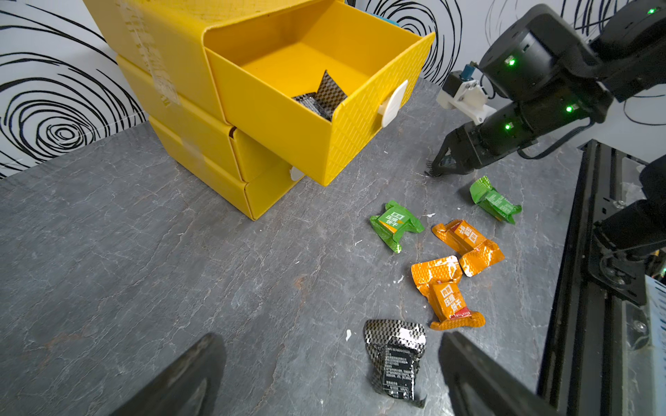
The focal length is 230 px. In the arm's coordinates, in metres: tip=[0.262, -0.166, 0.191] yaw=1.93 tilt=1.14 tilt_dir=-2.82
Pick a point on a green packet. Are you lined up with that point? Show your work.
Green packet: pixel (486, 197)
Spot straight below the gripper: (314, 381)
Offset right in the picture: about 0.280 m
Offset up in the picture: about 0.239 m
Picture right, in the arm's axes = (cos(yaw), sin(yaw)) = (cos(1.93), sin(1.93)) = (-0.352, 0.936)
Picture up, in the arm's axes = (-sin(yaw), cos(yaw)) = (-0.936, -0.352)
Move = offset right * picture right + offset up * picture up = 0.280 * (-0.352, 0.936) + 0.239 * (-0.936, -0.352) = (-0.322, 0.178) m
Goal = tip + move = (0.262, -0.166) + (-0.322, 0.178) = (-0.060, 0.012) m
Length of the move = sqrt((-0.322)^2 + 0.178^2) = 0.368 m
Lined up (within 0.02 m)? 0.368 >= 0.02, so no
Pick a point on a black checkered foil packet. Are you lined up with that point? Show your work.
Black checkered foil packet: pixel (394, 338)
Spot straight below the gripper: (314, 381)
Offset right in the picture: about 0.086 m
Offset up in the picture: about 0.036 m
Picture right, in the arm's axes = (cos(yaw), sin(yaw)) = (cos(1.93), sin(1.93)) = (-0.352, 0.936)
Picture up, in the arm's axes = (-sin(yaw), cos(yaw)) = (-0.936, -0.352)
Move = offset right * picture right + offset up * picture up = 0.086 * (-0.352, 0.936) + 0.036 * (-0.936, -0.352) = (-0.064, 0.068) m
Goal = tip + move = (0.262, -0.166) + (-0.064, 0.068) = (0.198, -0.098) m
Length of the move = sqrt((-0.064)^2 + 0.068^2) = 0.093 m
Lined up (within 0.02 m)? 0.093 >= 0.02, so no
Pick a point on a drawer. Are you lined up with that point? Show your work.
Drawer: pixel (292, 44)
Spot straight below the gripper: (314, 381)
Offset right in the picture: about -0.049 m
Offset up in the picture: about 0.343 m
Picture right, in the arm's axes = (cos(yaw), sin(yaw)) = (cos(1.93), sin(1.93)) = (-0.352, 0.936)
Picture up, in the arm's axes = (-sin(yaw), cos(yaw)) = (-0.936, -0.352)
Move = offset right * picture right + offset up * picture up = -0.049 * (-0.352, 0.936) + 0.343 * (-0.936, -0.352) = (-0.304, -0.167) m
Goal = tip + move = (0.262, -0.166) + (-0.304, -0.167) = (-0.042, -0.333) m
Length of the move = sqrt((-0.304)^2 + (-0.167)^2) = 0.347 m
Lined up (within 0.02 m)? 0.347 >= 0.02, so no
